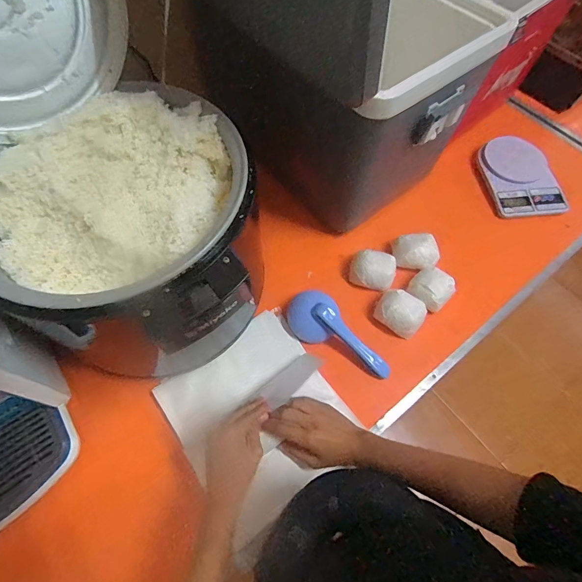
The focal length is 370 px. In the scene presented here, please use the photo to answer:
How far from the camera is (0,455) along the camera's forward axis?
518mm

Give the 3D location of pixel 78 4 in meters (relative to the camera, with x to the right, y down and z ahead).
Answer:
(-0.280, -0.377, 0.439)

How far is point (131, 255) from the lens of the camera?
17.86 inches

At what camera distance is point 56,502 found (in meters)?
0.569

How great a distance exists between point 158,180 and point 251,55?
436 mm

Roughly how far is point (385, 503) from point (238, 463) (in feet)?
0.627

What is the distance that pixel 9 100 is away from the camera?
0.441m

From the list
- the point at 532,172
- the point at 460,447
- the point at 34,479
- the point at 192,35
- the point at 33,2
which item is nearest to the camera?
the point at 33,2

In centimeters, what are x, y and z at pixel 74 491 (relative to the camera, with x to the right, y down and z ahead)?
(-33.7, 30.7, 58.3)

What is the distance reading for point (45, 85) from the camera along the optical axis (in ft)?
1.496

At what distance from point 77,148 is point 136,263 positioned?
17.2 cm

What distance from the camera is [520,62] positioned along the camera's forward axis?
83.4 centimetres

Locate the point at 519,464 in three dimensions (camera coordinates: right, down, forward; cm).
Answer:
(91.5, 68.9, 159.7)

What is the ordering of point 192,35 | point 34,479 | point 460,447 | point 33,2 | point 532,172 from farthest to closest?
point 460,447 > point 532,172 > point 192,35 > point 34,479 > point 33,2

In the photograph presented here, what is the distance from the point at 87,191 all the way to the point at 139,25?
0.479m

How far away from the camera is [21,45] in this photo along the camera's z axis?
16.66 inches

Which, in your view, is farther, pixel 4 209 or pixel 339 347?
pixel 339 347

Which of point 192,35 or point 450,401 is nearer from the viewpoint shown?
point 192,35

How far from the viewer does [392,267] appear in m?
0.734

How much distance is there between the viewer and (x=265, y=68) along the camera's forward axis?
734mm

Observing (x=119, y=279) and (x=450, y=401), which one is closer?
(x=119, y=279)

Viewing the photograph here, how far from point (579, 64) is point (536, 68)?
0.381ft

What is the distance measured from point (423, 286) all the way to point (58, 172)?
61.6cm
